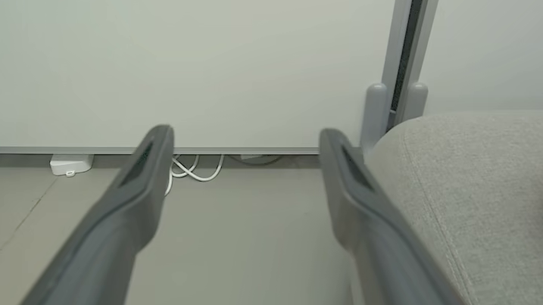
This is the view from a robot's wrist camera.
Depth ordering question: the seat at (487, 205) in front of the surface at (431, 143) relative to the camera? yes
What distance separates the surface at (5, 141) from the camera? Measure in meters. 0.82
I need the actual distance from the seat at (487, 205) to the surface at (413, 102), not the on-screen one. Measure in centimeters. 47
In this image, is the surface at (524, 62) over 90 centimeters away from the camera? no
